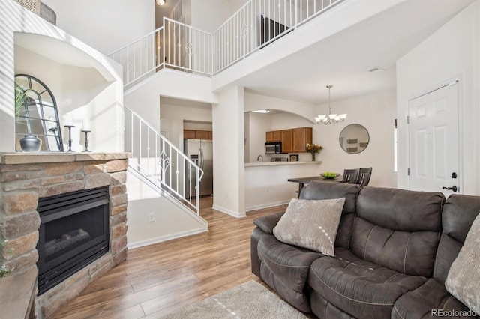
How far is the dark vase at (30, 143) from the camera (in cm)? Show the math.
Edges: (19, 142), (41, 142)
True size ≈ 19.2 cm
Apparent size = 41 - 19 = 22 px
Focal length ≈ 220 px
Depth = focal length · true size / apparent size = 220 · 19.2 / 22 = 192.0 cm
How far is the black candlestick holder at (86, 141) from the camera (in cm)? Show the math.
Edges: (86, 129), (86, 151)
True size ≈ 25.4 cm
Apparent size = 151 - 129 = 22 px
Depth = focal length · true size / apparent size = 220 · 25.4 / 22 = 254.0 cm
